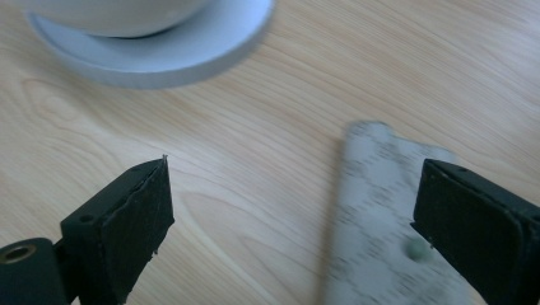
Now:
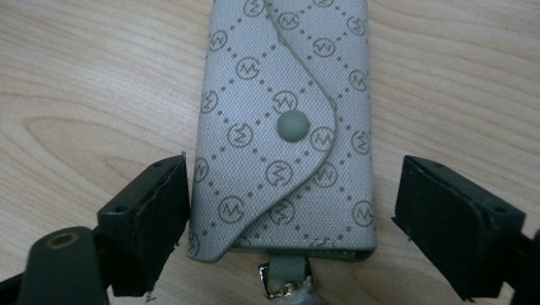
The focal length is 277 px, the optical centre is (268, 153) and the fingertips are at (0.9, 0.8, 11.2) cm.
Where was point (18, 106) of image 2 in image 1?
[179, 180]
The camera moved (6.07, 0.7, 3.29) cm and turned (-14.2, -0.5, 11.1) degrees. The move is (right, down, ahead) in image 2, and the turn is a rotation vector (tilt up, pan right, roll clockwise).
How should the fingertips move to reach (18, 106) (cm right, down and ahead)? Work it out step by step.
Same point in image 1: (179, 180)
Lens distortion: small
With the camera's turn undone = (179, 180) rotated by (14.2, 0.5, -11.1) degrees = (182, 128)
Parallax in x = 182 - 18 = 164 px
Pixels from centre = 182 - 268 = -86 px
Depth = (focal length * move right - pixels from centre * move ahead) / parallax = (277 * 6.07 - (-86) * 3.29) / 164 = (1681.39 - (-282.94)) / 164 = 1964.33 / 164 = 12.0 cm
Right of the camera = (x - centre x) * depth / focal length = (18 - 268) * 12.0 / 277 = -10.8 cm
Down from the camera = (y - centre y) * depth / focal length = (106 - 153) * 12.0 / 277 = -2.0 cm
From the fingertips = (right, down, depth) - fingertips = (-10.8, -2.0, 12.0) - (0.9, 0.8, 11.2) = (-11.7, -2.8, 0.8) cm
Is that point where the fingertips would close? no
